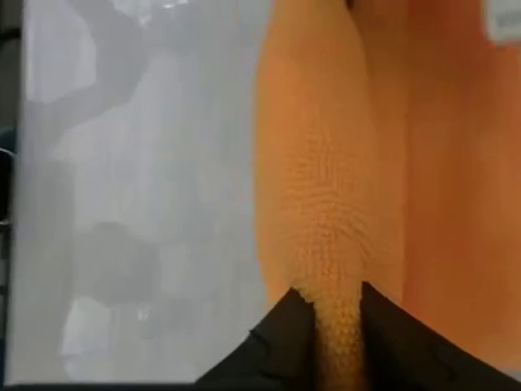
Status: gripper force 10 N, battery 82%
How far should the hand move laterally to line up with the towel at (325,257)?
Left: 4 mm
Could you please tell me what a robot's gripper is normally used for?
Grasping and holding objects
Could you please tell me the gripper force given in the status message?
The gripper force is 10 N.
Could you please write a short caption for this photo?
Gripper at a folded cloth
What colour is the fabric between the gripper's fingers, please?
Orange
